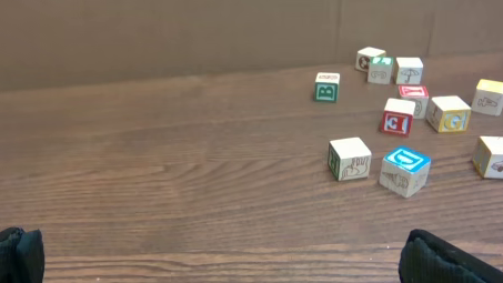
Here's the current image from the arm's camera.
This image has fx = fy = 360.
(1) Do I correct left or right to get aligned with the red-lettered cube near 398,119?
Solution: right
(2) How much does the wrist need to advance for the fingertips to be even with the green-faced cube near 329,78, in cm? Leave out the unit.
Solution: 39.5
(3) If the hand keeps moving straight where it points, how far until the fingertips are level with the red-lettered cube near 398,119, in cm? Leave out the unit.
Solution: 29.3
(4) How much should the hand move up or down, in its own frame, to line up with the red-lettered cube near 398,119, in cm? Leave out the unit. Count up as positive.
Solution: -10.2
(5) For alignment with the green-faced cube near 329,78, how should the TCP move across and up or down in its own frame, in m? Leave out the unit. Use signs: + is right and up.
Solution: [0.164, -0.090]
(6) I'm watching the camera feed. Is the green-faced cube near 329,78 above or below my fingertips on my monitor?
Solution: above
